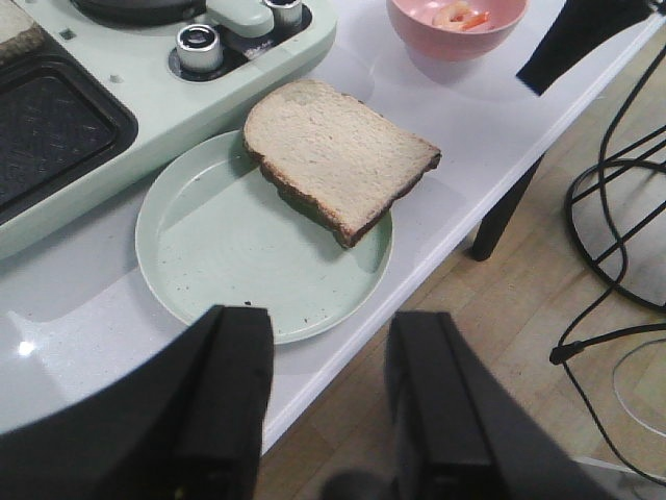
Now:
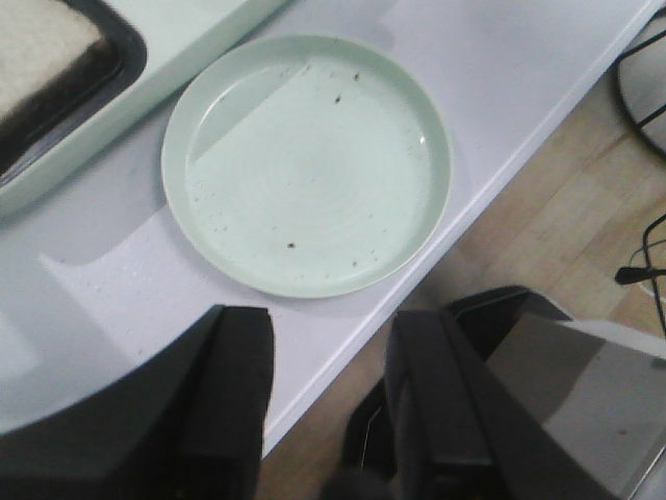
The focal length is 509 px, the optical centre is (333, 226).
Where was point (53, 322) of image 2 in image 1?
[9, 371]
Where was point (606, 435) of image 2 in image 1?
out of view
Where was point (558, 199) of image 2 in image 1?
[527, 331]
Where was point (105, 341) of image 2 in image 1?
[57, 391]
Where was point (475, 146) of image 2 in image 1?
[417, 224]
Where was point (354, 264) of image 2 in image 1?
[305, 320]
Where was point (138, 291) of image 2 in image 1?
[98, 344]
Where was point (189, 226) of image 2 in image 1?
[154, 281]
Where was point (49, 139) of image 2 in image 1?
[38, 193]
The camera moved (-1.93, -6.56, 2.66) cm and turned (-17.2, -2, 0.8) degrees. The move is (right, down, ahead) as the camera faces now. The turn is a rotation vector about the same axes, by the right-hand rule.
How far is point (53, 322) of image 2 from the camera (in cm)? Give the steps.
Match in image 1: (9, 371)
Lens distortion: small
Corrected for the turn = (9, 371) rotated by (17.2, 2, -0.8) degrees = (46, 217)
Shift in y = 217 - 322 = -105 px
Pixels from centre = 217 - 226 = -9 px
Depth = (focal length · move down - pixels from centre · move ahead) / shift = (509 · (-6.56) - (-9) · 2.66) / (-105) = (-3339.04 - (-23.94)) / (-105) = -3315.1 / (-105) = 31.6 cm
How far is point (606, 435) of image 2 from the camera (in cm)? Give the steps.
Match in image 1: out of view, so can't triangulate
Estimated depth ≈ 56.8 cm
